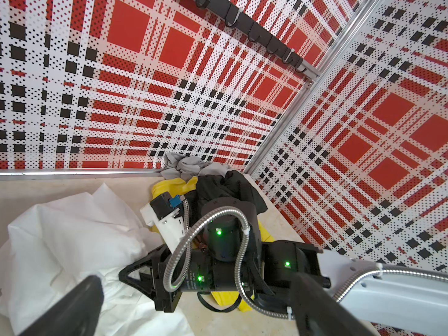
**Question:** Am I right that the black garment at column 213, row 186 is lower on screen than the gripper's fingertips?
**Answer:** no

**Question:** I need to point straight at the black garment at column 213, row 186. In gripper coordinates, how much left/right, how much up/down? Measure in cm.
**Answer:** 5.1 centimetres right, then 17.1 centimetres down

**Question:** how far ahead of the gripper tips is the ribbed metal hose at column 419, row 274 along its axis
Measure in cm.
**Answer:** 9.3 centimetres

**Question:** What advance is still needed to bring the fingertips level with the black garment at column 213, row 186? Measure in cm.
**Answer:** 37.0 centimetres

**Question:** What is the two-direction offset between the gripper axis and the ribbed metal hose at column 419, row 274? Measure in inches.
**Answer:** 10.1 inches right, then 4.5 inches down

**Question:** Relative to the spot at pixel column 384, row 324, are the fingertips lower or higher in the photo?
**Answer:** higher

